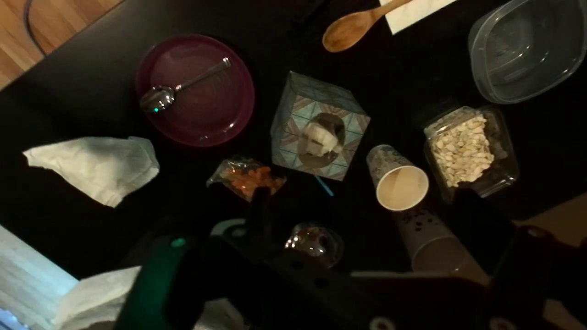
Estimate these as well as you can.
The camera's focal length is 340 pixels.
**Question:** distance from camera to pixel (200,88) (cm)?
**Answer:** 55.8 centimeters.

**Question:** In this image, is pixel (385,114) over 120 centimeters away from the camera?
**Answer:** Nope.

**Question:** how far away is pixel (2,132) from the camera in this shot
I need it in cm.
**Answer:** 56.2 centimeters.

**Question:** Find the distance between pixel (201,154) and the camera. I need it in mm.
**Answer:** 615 millimeters.

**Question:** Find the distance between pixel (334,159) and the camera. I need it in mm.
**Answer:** 504 millimeters.

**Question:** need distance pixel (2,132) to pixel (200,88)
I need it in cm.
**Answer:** 34.0 centimeters.

